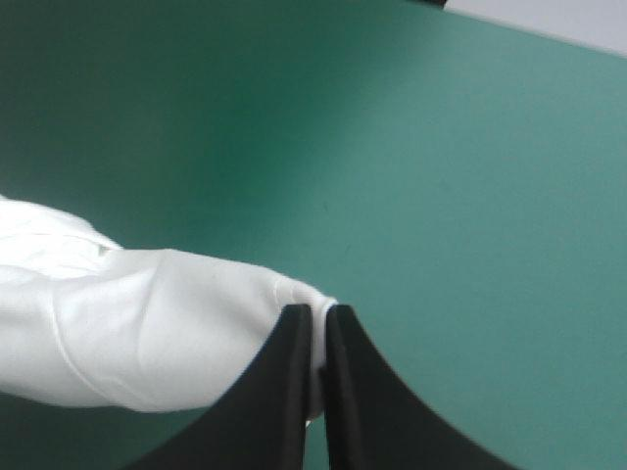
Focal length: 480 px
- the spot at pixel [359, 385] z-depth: 3.2 inches.
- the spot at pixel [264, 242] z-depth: 18.7 inches.
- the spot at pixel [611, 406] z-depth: 16.0 inches.
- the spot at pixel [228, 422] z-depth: 2.8 inches.
